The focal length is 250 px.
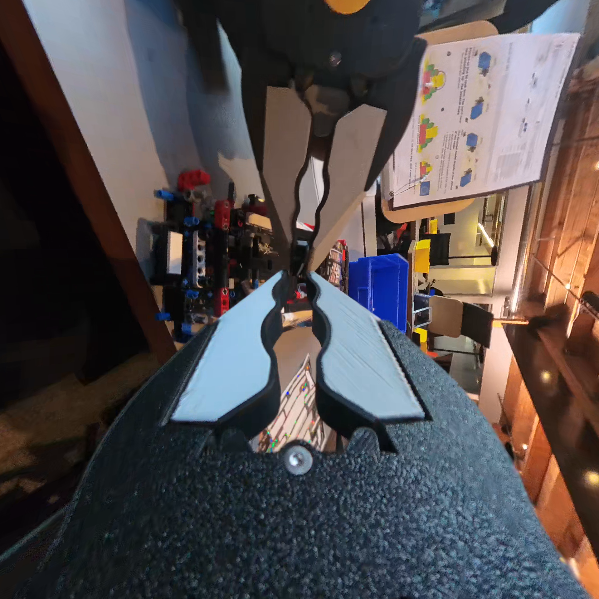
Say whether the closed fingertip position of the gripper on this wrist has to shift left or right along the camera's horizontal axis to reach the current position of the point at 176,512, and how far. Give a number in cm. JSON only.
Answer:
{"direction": "left", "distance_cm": 2.1}

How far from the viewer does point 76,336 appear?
0.201m

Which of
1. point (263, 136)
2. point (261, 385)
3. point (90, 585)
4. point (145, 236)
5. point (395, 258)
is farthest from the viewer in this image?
point (395, 258)

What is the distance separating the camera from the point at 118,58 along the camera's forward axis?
0.143 metres

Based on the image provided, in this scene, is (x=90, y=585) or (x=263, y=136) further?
(x=263, y=136)

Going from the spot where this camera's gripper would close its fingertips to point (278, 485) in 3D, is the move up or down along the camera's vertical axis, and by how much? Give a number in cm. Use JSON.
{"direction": "down", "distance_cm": 4.9}

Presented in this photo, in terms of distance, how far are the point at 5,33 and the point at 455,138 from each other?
68.4 centimetres

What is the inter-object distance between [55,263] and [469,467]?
255 mm

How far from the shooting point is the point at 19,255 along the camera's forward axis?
0.168 meters

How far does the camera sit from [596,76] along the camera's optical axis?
3.904 metres

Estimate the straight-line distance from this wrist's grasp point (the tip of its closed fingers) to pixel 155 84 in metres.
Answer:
0.156

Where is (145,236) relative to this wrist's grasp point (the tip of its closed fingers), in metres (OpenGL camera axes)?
(-0.098, 0.026, -0.008)

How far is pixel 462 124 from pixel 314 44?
59.5 centimetres

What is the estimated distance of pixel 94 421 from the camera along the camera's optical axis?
28.32 inches

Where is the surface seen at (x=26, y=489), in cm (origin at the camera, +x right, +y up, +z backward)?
(-65.0, -45.3, -59.8)

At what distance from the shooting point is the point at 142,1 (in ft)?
0.503

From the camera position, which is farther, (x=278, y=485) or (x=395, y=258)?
(x=395, y=258)

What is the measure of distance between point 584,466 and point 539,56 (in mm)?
5008

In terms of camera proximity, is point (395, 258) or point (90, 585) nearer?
point (90, 585)

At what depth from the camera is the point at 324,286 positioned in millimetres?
119

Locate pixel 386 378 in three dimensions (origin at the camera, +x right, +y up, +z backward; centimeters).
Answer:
(2.6, -2.3, -7.4)

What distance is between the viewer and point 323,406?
74 mm

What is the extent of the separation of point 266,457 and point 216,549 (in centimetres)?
1.5

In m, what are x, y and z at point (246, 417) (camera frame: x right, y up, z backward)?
(-0.014, -0.031, -0.066)

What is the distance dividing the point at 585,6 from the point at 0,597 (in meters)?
6.888

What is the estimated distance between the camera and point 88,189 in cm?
14.4

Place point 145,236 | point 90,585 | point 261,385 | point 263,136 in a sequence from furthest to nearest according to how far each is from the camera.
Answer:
point 145,236 → point 263,136 → point 261,385 → point 90,585
